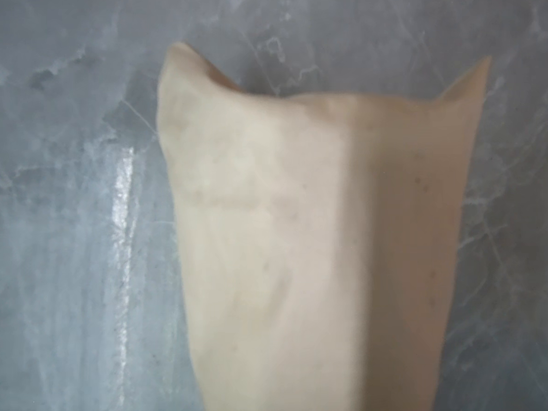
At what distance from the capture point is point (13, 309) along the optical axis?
113 mm

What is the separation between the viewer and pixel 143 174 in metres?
0.111

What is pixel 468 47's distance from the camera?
0.106 meters

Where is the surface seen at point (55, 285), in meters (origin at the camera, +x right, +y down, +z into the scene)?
(-0.069, 0.025, 0.112)

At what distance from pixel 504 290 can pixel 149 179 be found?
5.26 inches

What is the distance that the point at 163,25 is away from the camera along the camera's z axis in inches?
4.33

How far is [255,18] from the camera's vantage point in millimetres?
109

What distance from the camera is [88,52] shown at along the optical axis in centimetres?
11.1

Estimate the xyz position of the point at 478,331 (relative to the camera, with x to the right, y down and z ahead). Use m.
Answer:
(0.078, 0.045, 0.106)

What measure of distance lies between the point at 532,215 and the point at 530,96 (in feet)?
0.137

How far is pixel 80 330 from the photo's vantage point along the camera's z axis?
0.112 meters

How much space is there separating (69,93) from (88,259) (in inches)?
1.95

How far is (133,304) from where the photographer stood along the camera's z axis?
0.364 feet

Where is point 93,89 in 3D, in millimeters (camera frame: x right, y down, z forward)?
(-56, -34, 111)

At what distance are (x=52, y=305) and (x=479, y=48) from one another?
0.552 ft

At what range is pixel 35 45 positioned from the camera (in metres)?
0.112

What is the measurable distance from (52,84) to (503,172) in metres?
0.156

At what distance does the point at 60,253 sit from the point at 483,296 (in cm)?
14.9
